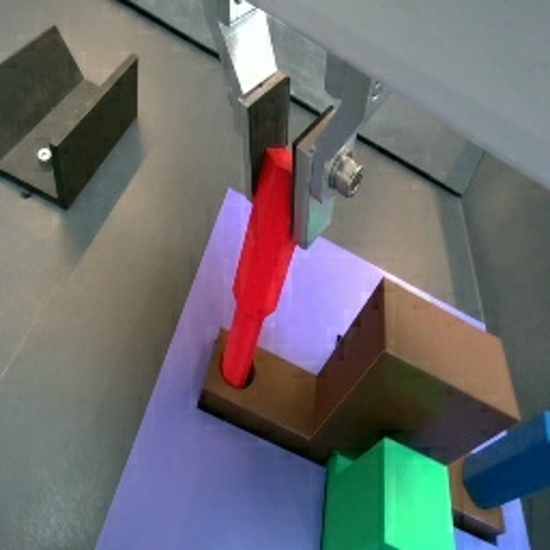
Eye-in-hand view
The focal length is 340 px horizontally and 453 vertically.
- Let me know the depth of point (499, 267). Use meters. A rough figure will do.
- 0.38 meters
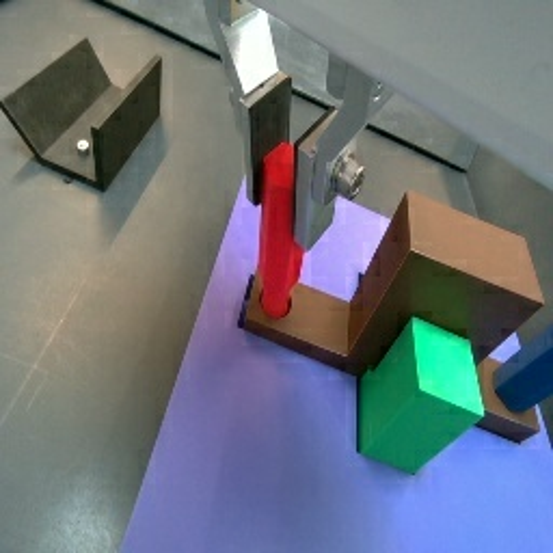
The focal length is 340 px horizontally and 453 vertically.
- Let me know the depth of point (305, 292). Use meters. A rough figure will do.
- 0.21 meters
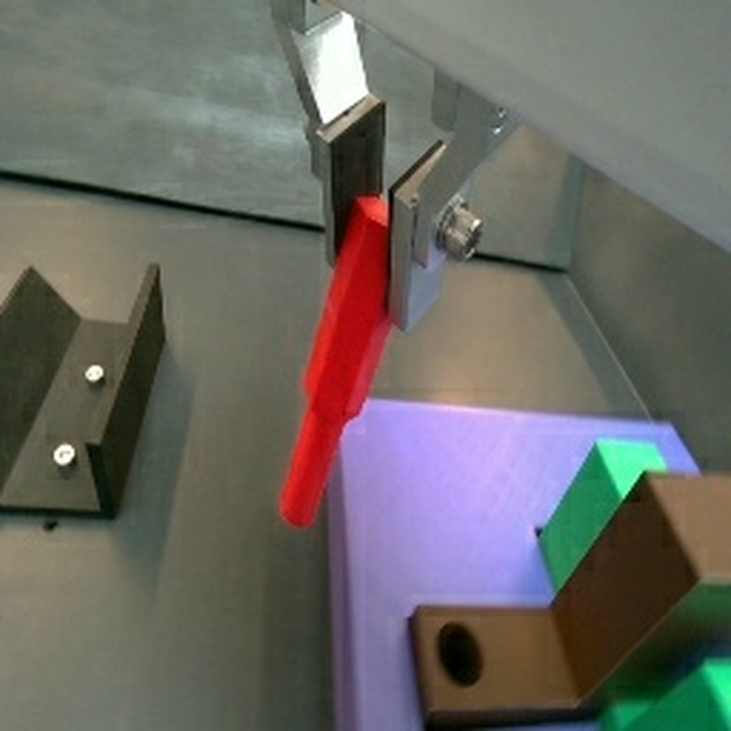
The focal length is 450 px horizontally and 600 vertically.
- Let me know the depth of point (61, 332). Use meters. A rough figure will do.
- 0.30 meters
